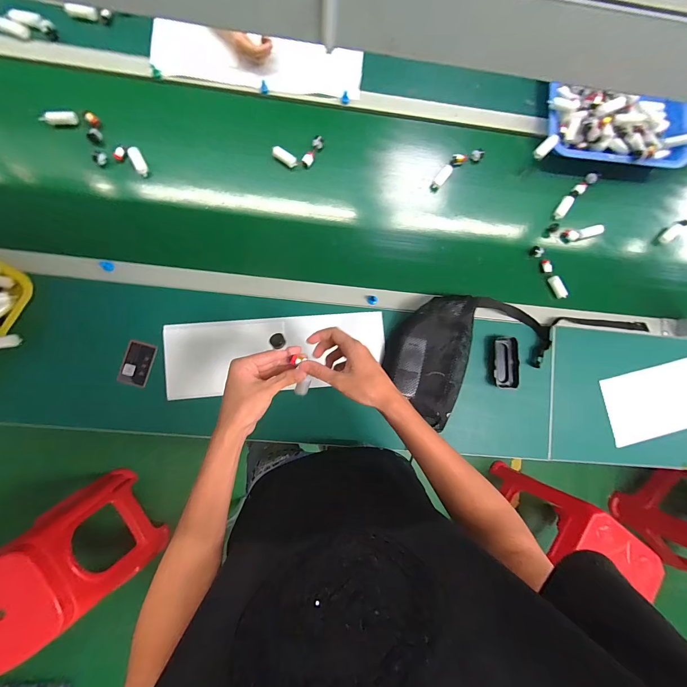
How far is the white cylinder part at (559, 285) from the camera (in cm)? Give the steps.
Edge pixels: (551, 275), (564, 299)
Physical size ~ 5.9 cm
Size in pixels = sqrt((564 - 551)**2 + (299 - 275)**2) = 27 px
Focal length ~ 320 px
Distance from the camera = focal length * physical size / size in pixels = 320 * 5.9 / 27 = 69.9 cm
